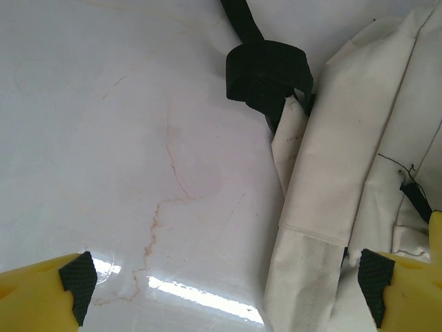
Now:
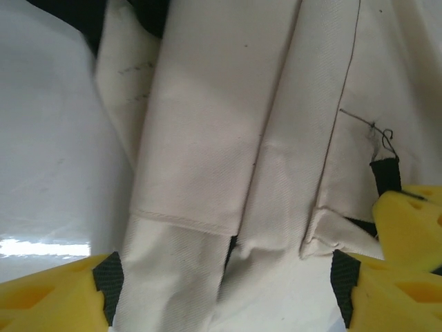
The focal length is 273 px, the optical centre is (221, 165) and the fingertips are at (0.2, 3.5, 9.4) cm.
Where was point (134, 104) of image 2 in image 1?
[292, 160]
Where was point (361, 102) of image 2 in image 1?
out of view
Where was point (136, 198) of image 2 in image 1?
[284, 215]
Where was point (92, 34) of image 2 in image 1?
[274, 118]
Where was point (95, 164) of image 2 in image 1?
[263, 198]
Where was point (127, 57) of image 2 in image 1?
[292, 131]
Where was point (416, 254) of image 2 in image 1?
out of view
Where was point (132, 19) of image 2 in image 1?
[299, 109]
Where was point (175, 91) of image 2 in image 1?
[313, 149]
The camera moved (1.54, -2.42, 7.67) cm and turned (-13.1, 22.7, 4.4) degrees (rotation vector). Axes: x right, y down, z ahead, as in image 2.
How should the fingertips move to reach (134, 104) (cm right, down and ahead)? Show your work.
In image 1: (292, 160)
Lens distortion: small
Corrected for the turn = (292, 160) rotated by (13.1, -22.7, -4.4) degrees = (179, 95)
Disparity in x = 179 - 134 = 45 px
Pixels from centre = 179 - 221 = -42 px
Depth = (focal length * move right - pixels from centre * move ahead) / disparity = (273 * 1.54 - (-42) * 7.67) / 45 = (420.42 - (-322.14)) / 45 = 742.56 / 45 = 16.5 cm
Right of the camera = (x - centre x) * depth / focal length = (134 - 221) * 16.5 / 273 = -5.3 cm
Down from the camera = (y - centre y) * depth / focal length = (104 - 165) * 16.5 / 273 = -3.7 cm
From the fingertips = (right, down, depth) - fingertips = (-5.3, -3.7, 16.5) - (0.2, 3.5, 9.4) = (-5.5, -7.2, 7.1) cm
Between the fingers? no
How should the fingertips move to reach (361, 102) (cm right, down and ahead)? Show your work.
In image 1: out of view, so can't triangulate
Depth ~ 17.0 cm
Right of the camera = (x - centre x) * depth / focal length = (361 - 221) * 17.0 / 273 = 8.7 cm
Down from the camera = (y - centre y) * depth / focal length = (102 - 165) * 17.0 / 273 = -3.9 cm
From the fingertips = (right, down, depth) - fingertips = (8.7, -3.9, 17.0) - (0.2, 3.5, 9.4) = (8.5, -7.4, 7.6) cm
Between the fingers? no
